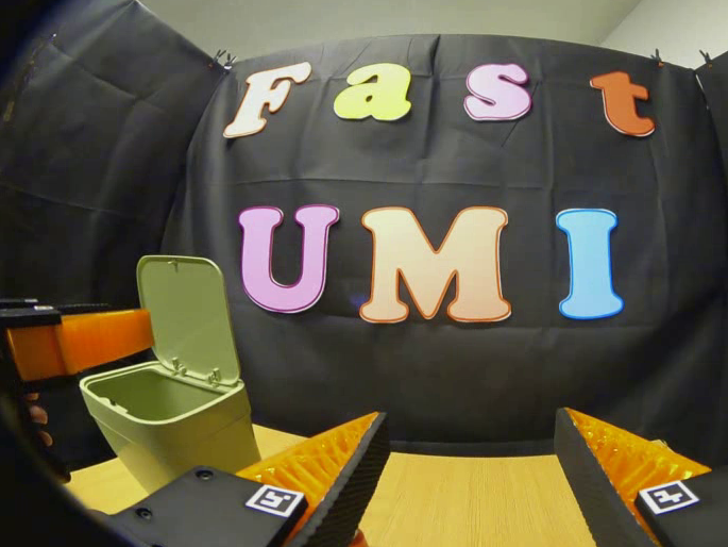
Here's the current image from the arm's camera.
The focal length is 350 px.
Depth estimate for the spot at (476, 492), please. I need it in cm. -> 46.7cm
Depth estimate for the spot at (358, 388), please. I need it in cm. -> 80.1cm
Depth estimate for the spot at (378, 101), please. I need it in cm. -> 90.1cm
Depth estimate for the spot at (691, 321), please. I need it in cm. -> 58.8cm
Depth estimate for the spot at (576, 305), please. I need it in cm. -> 68.4cm
